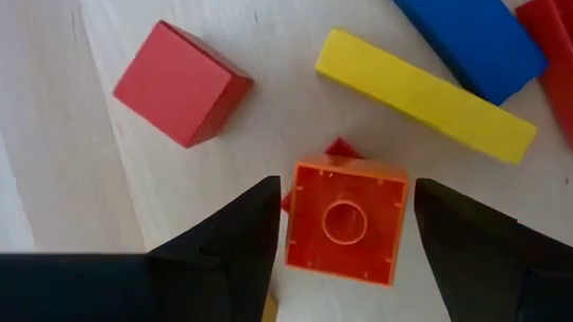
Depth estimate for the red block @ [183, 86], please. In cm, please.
Around 11.0 centimeters

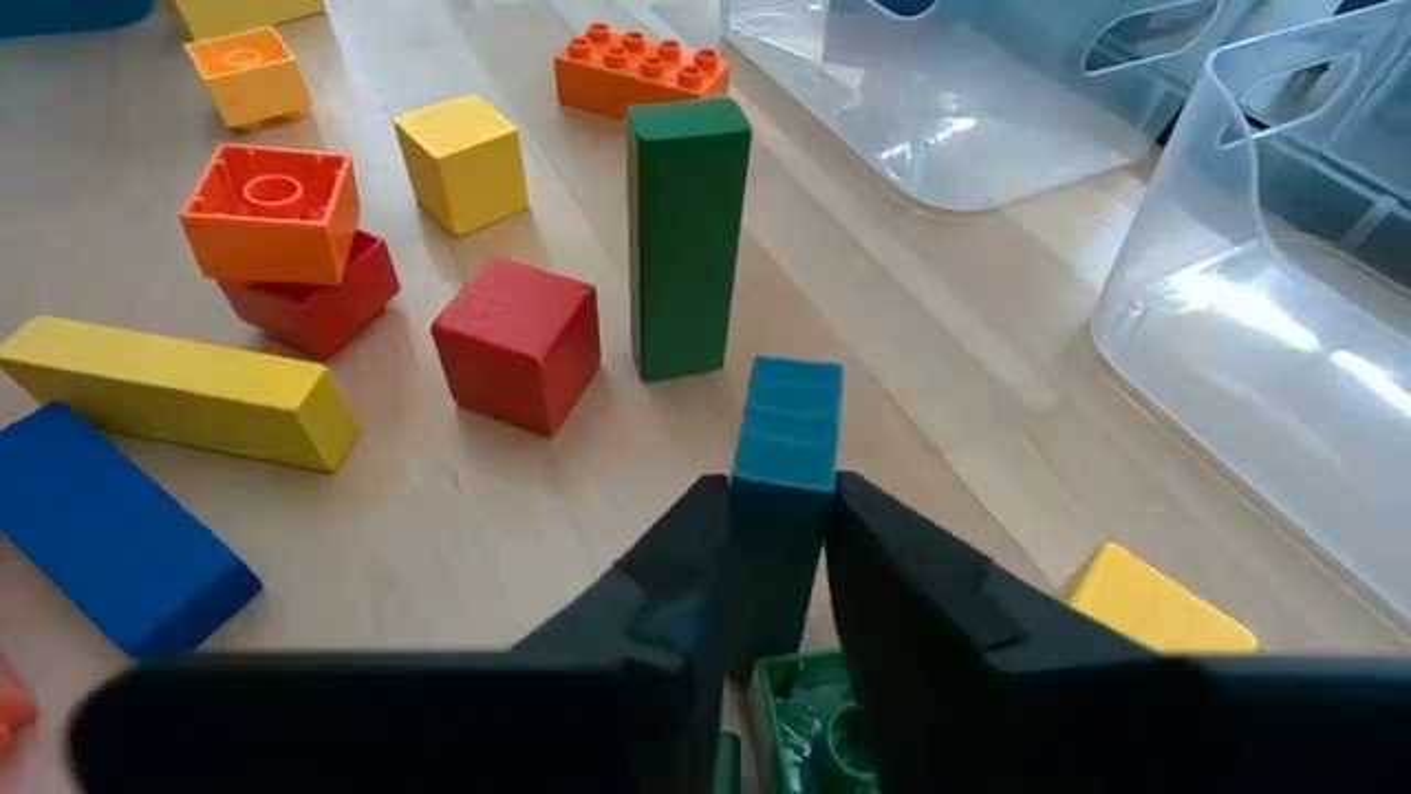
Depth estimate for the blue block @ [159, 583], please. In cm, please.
Around 14.1 centimeters

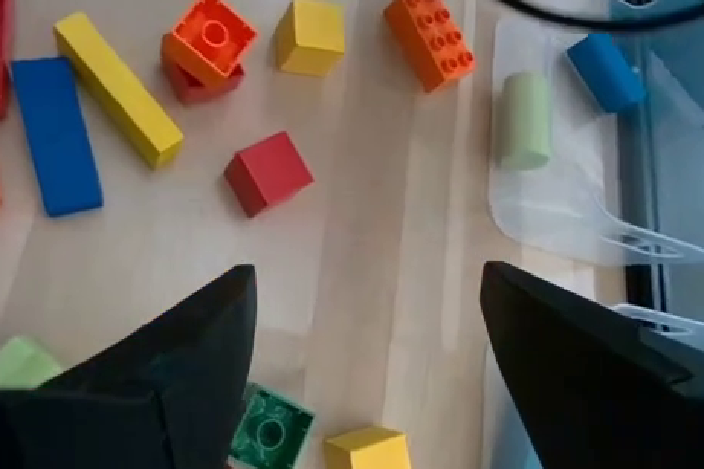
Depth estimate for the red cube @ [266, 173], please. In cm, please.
Around 24.1 centimeters

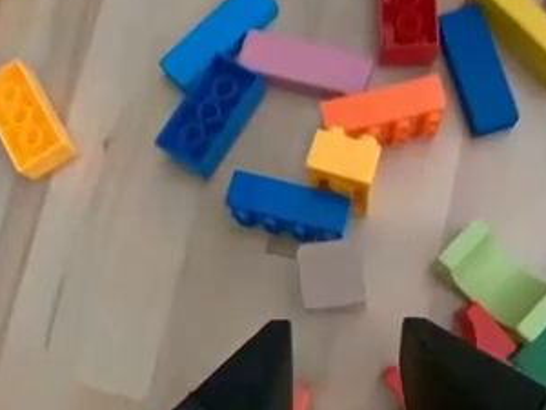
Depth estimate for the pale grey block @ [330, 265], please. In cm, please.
Around 32.5 centimeters

